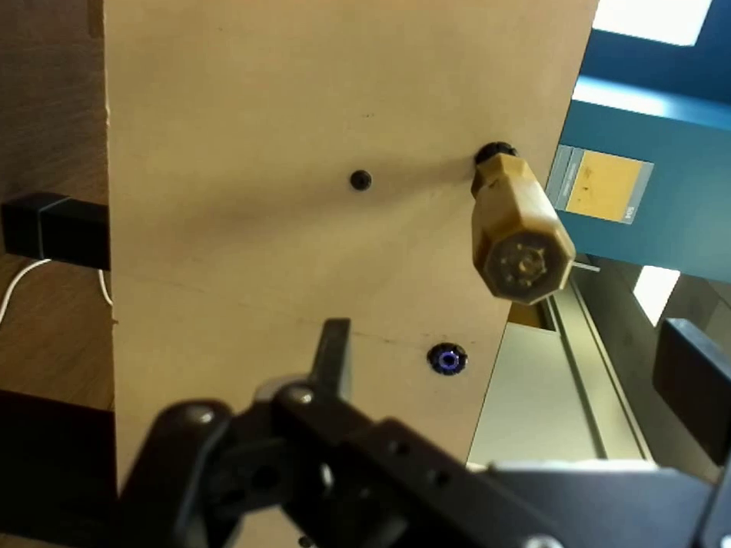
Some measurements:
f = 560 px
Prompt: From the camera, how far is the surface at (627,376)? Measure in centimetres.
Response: 336.4 centimetres

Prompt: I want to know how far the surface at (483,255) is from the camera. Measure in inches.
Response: 7.9 inches

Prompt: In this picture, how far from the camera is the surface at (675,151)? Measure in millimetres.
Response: 1626 millimetres

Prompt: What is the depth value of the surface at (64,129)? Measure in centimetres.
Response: 116.2 centimetres

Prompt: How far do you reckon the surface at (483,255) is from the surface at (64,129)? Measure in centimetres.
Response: 118.9 centimetres

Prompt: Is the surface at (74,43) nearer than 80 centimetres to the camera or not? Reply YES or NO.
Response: NO

